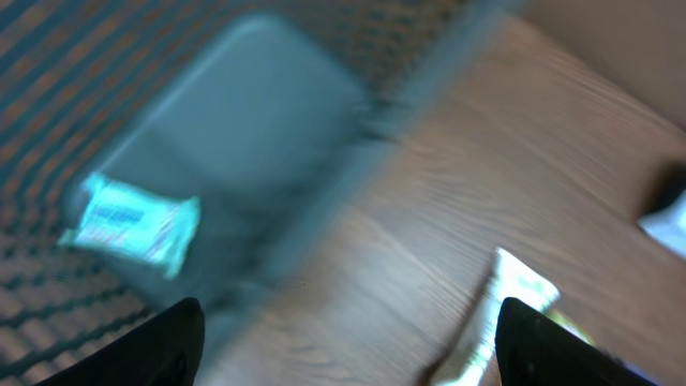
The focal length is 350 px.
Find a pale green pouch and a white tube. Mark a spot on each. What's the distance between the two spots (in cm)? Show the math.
Pale green pouch: at (136, 225), depth ≈ 37.2 cm
White tube: at (516, 282), depth ≈ 42.1 cm
Difference in the image plane ≈ 43.9 cm
Depth difference = 42.1 - 37.2 = 4.9 cm
Total distance = sqrt(difference in the image plane^2 + depth difference^2) = sqrt(43.9^2 + 4.9^2) = 44.2 cm
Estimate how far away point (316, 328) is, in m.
0.42
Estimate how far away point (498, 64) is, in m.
0.50
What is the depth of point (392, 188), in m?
0.46
